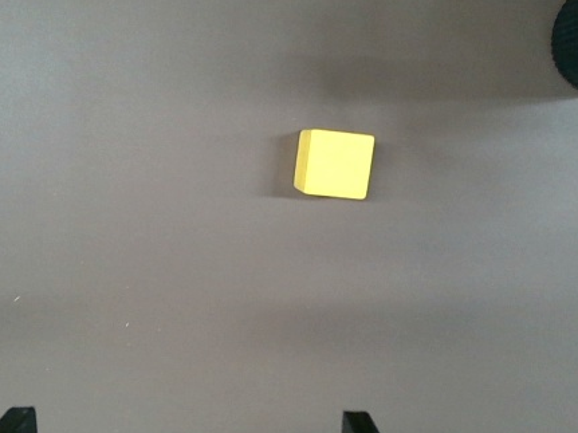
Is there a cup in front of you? No, I don't see a cup.
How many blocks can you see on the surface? Just one.
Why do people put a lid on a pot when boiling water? A lid traps the heat, so the water boils faster and uses less energy.
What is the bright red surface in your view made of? The surface is actually a plain grey, not bright red, and I can't tell for sure what it's made of.
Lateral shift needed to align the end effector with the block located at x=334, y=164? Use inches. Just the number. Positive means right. +3.7
